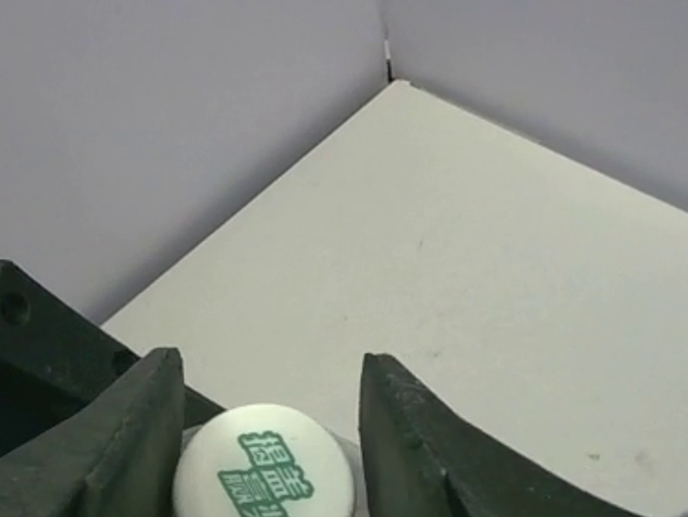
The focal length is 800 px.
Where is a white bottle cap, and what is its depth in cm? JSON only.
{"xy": [265, 479], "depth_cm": 12.7}
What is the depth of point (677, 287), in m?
0.733
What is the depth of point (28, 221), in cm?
71.8
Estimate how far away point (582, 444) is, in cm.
65.7
